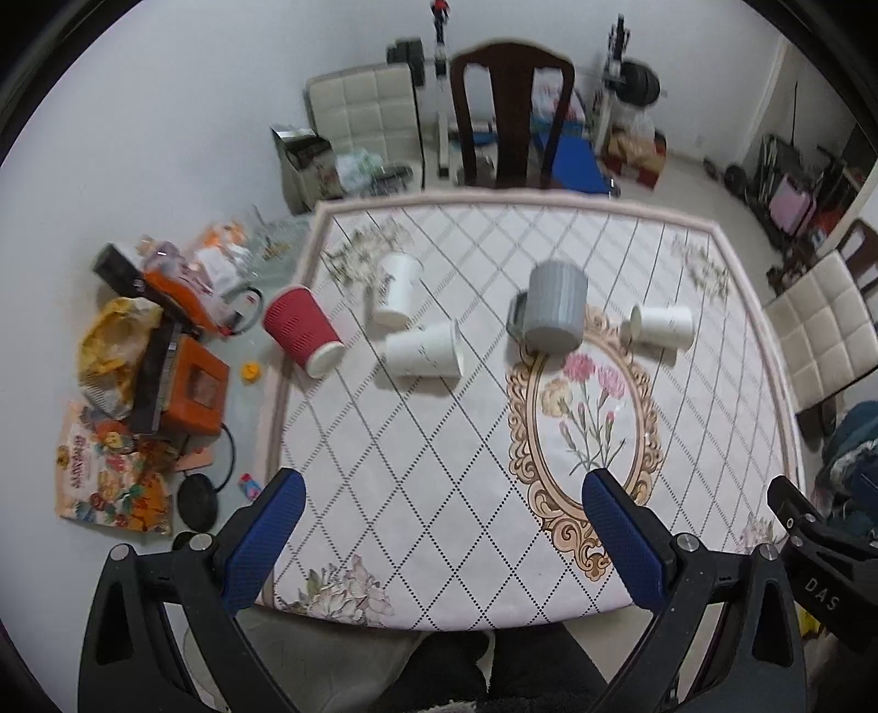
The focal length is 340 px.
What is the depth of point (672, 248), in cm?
52.7
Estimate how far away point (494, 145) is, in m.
1.885
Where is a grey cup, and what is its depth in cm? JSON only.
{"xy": [547, 315], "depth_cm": 39.5}
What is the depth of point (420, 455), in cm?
41.0
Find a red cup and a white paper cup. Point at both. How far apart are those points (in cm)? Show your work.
Red cup: at (297, 323), depth ≈ 41.1 cm
White paper cup: at (431, 350), depth ≈ 39.6 cm
Gap across the image ≈ 18.2 cm
Depth gap = 41.1 − 39.6 = 1.5 cm
Total distance = √(gap across the image² + depth gap²) = √(18.2² + 1.5²) = 18.3 cm
